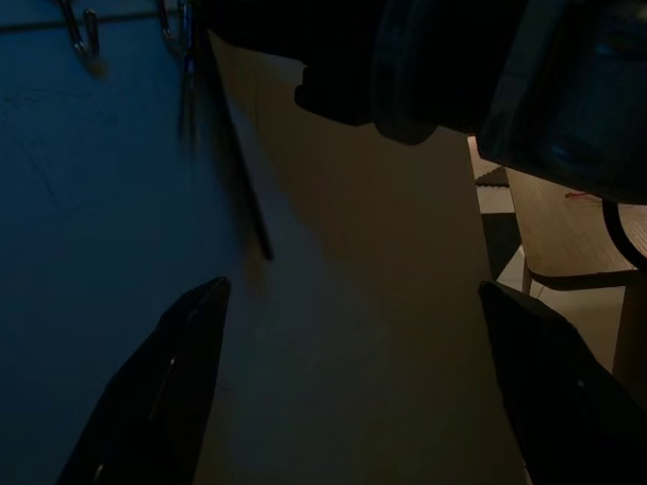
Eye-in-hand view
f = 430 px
1. what depth is the spot at pixel [580, 251] at
1: 309mm
2: 452mm
2
2. The spot at pixel [209, 300] vs the spot at pixel [547, 237], which is nearer the lens?
1: the spot at pixel [547, 237]
2: the spot at pixel [209, 300]
2
3. Depth of the spot at pixel [209, 402] from the viewer?
1: 158mm
2: 96mm
2
4. If you measured straight from the spot at pixel [580, 251] to the spot at pixel [593, 252] with a ruler, what would you get?
12mm
5. Range to the spot at pixel [545, 230]?
1: 472mm
2: 4923mm
3: 1031mm
4: 2253mm
1
